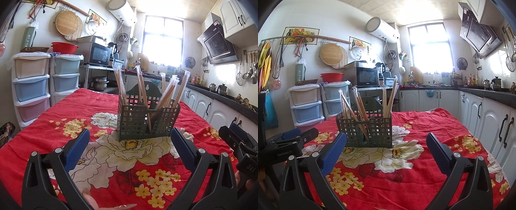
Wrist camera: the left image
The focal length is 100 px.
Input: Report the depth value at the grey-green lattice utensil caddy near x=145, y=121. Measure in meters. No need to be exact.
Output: Maybe 0.26 meters.
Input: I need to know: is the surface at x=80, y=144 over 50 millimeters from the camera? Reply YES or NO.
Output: YES
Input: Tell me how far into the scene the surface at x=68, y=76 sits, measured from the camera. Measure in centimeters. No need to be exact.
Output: The surface at x=68, y=76 sits about 76 centimeters away.
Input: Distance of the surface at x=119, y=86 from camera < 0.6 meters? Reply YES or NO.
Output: YES
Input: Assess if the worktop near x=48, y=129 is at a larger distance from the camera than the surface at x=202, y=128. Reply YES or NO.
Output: NO
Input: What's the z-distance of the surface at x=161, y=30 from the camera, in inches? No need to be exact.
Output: I'd estimate 84 inches.
